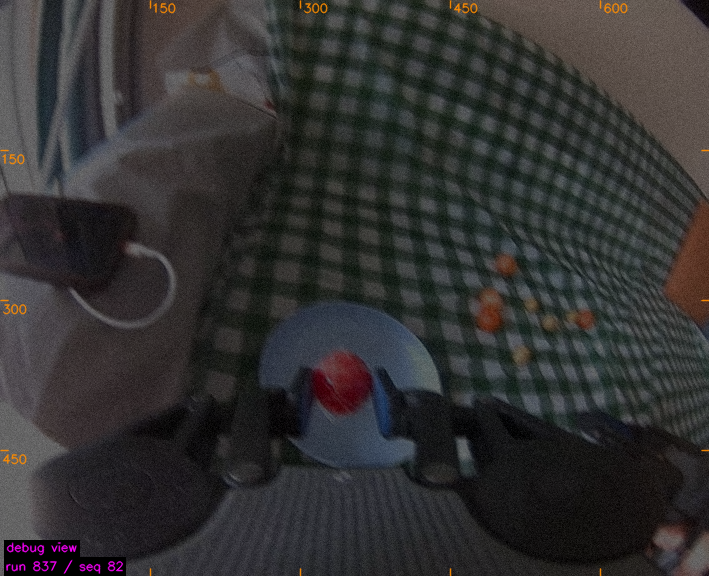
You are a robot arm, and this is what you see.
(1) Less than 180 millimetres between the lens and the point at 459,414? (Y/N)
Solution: Y.
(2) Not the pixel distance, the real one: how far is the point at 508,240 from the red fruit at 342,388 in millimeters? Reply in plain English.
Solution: ~603 millimetres
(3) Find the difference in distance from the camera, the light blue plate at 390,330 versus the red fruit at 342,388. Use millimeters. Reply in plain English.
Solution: Just about 265 millimetres.
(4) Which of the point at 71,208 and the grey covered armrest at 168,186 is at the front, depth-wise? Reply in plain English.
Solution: Looks like the point at 71,208.
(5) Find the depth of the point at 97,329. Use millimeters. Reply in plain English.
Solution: Around 171 millimetres.
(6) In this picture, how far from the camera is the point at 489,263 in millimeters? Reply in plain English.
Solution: Estimated at 581 millimetres.
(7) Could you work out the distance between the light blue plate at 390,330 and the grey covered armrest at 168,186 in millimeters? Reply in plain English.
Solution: Approximately 294 millimetres.
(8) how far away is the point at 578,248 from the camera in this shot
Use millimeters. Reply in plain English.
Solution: The depth is 690 millimetres.
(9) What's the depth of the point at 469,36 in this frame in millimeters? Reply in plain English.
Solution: It's roughly 475 millimetres from the lens.
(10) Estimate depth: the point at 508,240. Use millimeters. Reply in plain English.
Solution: The depth is 610 millimetres.
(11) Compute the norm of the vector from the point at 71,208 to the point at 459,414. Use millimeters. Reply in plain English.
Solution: About 286 millimetres apart.
